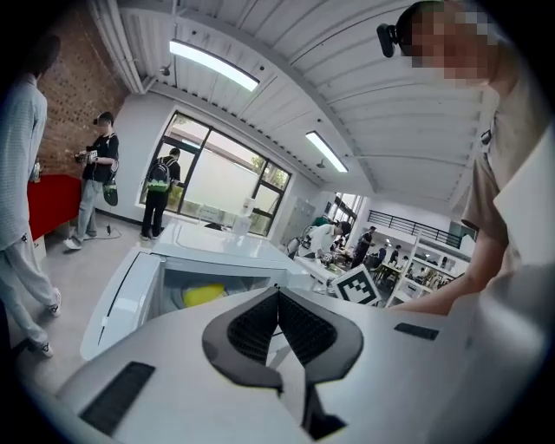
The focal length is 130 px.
Question: Would you say the spot at pixel [309, 160] or the corn seen at [205, 295] is farther from the camera?
A: the spot at pixel [309, 160] B: the corn seen at [205, 295]
Answer: A: the spot at pixel [309, 160]

Question: Tell me if the spot at pixel [204, 152] is nearer to the camera than 400cm.
A: Yes B: No
Answer: A: Yes

Question: Of the spot at pixel [222, 290] and the spot at pixel [171, 195], which is a longer way from the camera?
A: the spot at pixel [222, 290] B: the spot at pixel [171, 195]
Answer: B: the spot at pixel [171, 195]

Question: What's the camera depth reading for the spot at pixel [247, 192]?
A: 159cm B: 344cm C: 34cm D: 73cm
Answer: B: 344cm

Question: Is the spot at pixel [212, 210] farther from the camera than the spot at pixel [380, 270], or is it the other way around?
A: the spot at pixel [380, 270] B: the spot at pixel [212, 210]
Answer: A: the spot at pixel [380, 270]

